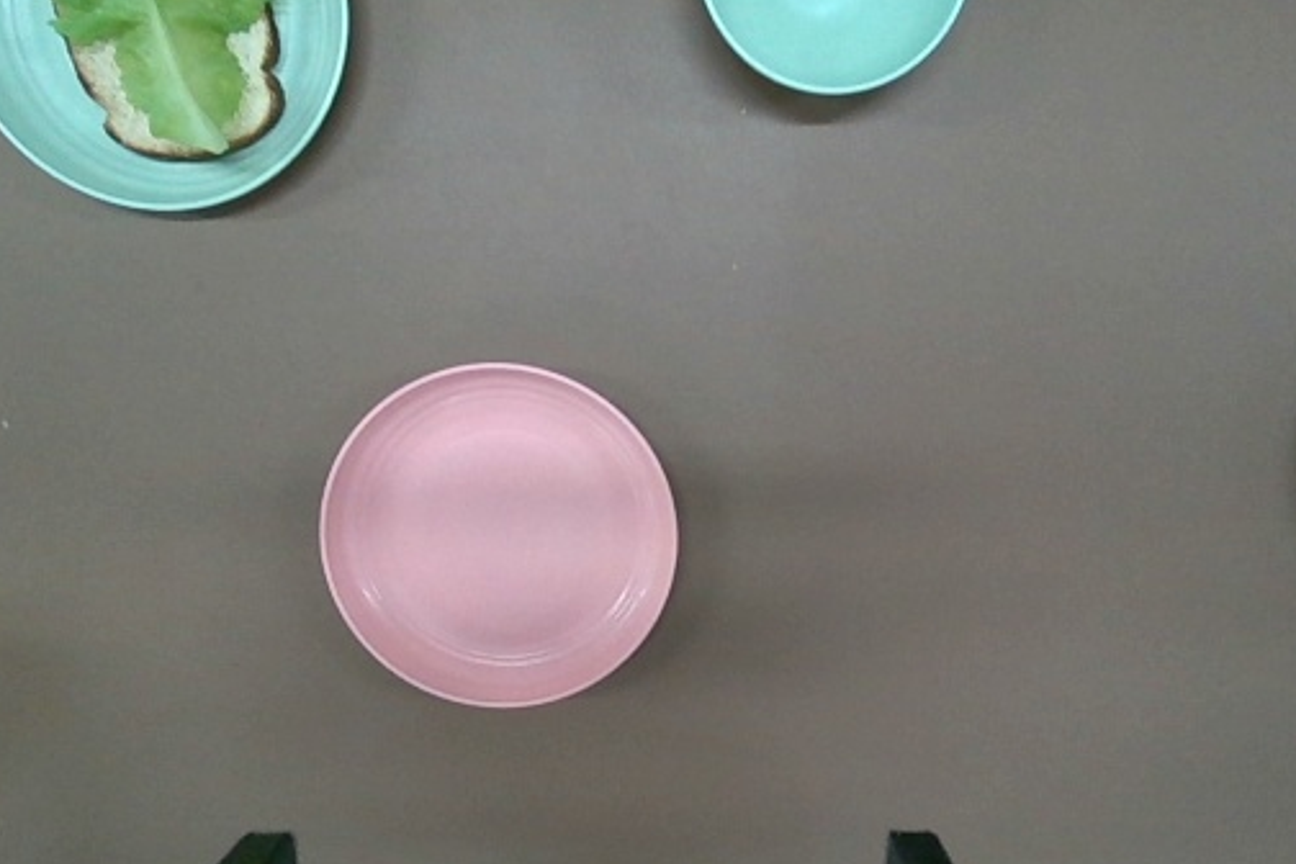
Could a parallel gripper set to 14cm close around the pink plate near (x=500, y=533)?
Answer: No
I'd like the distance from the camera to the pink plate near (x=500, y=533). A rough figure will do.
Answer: 0.58m
